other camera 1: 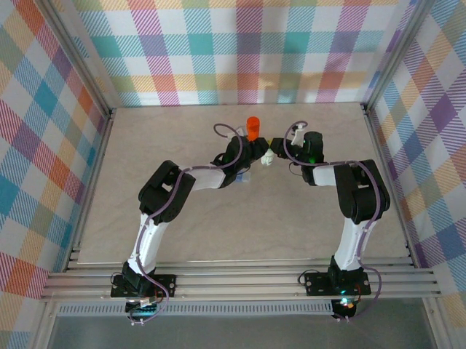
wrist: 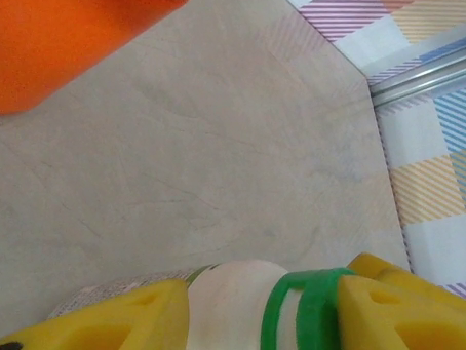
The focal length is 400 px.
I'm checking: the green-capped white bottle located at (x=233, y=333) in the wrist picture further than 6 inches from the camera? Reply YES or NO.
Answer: NO
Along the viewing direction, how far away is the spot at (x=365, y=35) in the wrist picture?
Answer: 19.5 inches
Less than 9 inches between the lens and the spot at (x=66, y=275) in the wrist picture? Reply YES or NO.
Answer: YES
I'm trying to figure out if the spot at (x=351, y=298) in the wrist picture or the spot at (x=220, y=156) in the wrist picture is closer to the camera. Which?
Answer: the spot at (x=351, y=298) in the wrist picture
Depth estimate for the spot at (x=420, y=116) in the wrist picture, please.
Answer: 23.3 inches
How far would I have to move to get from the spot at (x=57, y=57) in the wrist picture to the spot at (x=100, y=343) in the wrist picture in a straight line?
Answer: 3.2 inches
